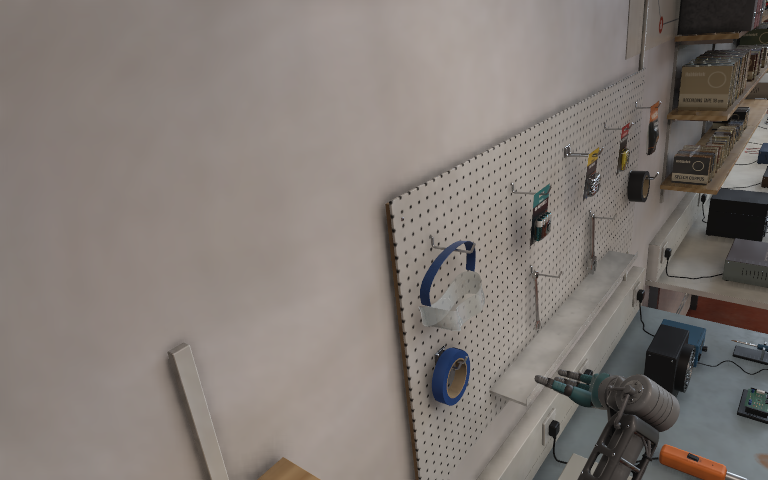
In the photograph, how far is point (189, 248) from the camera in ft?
2.091

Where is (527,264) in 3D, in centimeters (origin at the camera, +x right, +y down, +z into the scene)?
(36.7, 6.3, 138.6)

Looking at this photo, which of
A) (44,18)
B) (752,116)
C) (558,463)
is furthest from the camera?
(752,116)

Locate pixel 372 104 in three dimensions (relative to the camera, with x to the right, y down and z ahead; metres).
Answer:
(-0.018, -0.212, 0.849)

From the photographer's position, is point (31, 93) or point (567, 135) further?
point (567, 135)

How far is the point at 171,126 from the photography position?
1.950 ft

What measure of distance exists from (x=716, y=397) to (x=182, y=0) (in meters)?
2.030

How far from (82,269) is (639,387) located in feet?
2.673

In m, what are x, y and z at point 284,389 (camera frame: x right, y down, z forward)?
(-0.147, 0.221, 0.802)

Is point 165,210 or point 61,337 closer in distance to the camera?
point 61,337

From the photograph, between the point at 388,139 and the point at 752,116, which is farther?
the point at 752,116

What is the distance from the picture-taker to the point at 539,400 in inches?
65.60

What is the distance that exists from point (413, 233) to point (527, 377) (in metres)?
0.619

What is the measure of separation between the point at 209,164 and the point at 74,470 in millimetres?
360

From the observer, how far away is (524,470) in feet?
5.108

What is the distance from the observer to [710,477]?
1.540 meters

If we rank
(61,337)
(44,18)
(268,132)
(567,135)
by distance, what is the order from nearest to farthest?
(44,18)
(61,337)
(268,132)
(567,135)

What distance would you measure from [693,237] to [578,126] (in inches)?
75.99

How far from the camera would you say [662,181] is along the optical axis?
2554mm

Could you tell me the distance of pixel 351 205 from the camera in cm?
85.0

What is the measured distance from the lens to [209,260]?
2.171 feet

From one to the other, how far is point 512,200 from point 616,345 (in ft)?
4.088

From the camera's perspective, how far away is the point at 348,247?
2.827 ft
